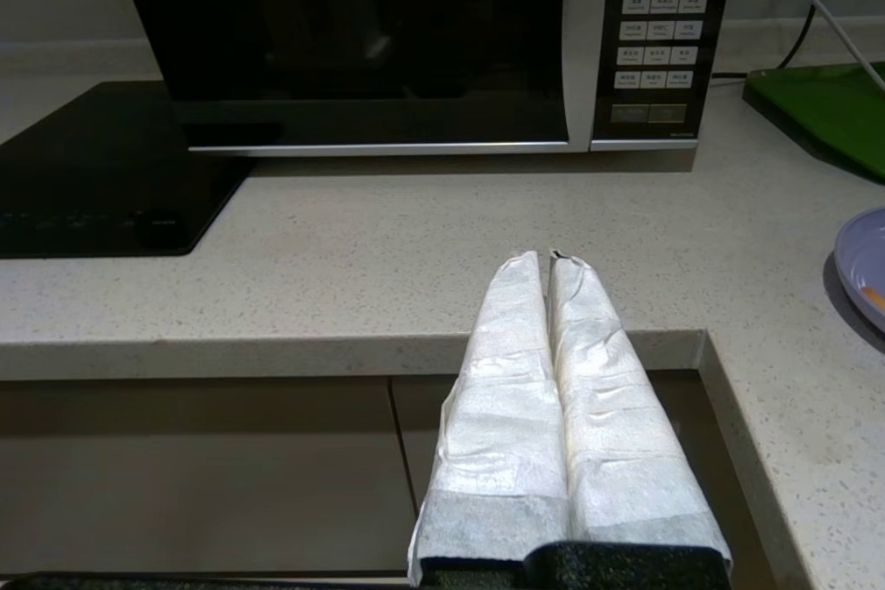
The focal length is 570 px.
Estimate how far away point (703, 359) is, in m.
0.374
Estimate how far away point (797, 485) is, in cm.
29.0
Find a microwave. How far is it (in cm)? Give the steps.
Pixel: (313, 70)
Opposite edges: (160, 71), (711, 71)
Size in pixels = 711 − 160 = 551 px
Actual size ≈ 46.7 cm
Depth = focal length × actual size / size in pixels = 570 × 46.7 / 551 = 48.3 cm
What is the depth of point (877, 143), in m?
0.548
